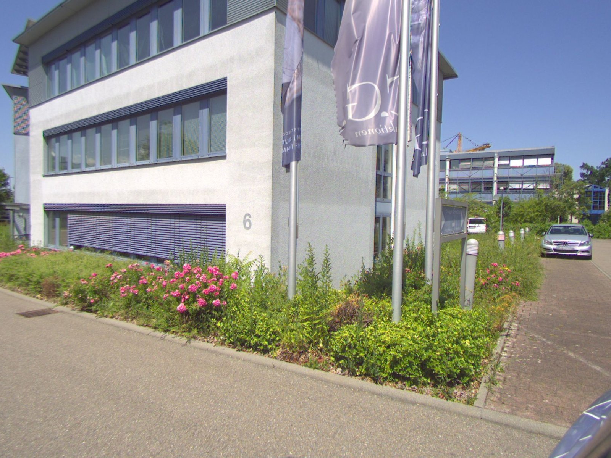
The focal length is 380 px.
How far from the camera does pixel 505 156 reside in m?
49.8

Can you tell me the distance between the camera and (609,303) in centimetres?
687

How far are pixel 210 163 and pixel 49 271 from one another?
453 cm

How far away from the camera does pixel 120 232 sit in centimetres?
1322

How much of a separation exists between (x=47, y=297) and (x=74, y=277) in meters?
0.89

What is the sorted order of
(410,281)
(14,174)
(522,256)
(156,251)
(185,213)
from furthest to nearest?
(14,174) > (156,251) > (185,213) > (522,256) > (410,281)

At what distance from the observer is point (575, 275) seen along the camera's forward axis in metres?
10.4

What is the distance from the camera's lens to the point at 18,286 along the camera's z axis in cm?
849

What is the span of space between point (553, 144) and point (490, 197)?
9.04 m

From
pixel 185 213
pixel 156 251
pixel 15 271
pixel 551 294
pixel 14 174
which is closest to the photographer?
pixel 551 294

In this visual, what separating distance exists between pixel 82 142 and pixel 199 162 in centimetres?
761

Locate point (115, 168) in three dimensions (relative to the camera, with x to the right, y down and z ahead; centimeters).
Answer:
(-674, -205, 1317)

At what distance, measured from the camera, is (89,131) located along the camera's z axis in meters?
14.6

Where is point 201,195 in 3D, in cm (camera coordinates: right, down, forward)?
(-290, -89, 1049)

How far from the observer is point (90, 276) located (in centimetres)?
668

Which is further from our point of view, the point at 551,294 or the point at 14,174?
the point at 14,174

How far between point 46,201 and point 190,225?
1026 centimetres

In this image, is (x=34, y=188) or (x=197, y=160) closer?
(x=197, y=160)

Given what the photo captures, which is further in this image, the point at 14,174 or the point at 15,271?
the point at 14,174

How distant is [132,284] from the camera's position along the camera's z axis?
255 inches

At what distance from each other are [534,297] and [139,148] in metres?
11.9

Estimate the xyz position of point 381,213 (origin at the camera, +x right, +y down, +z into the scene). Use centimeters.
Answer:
(282, -57, 1430)

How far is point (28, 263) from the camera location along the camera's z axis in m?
8.70
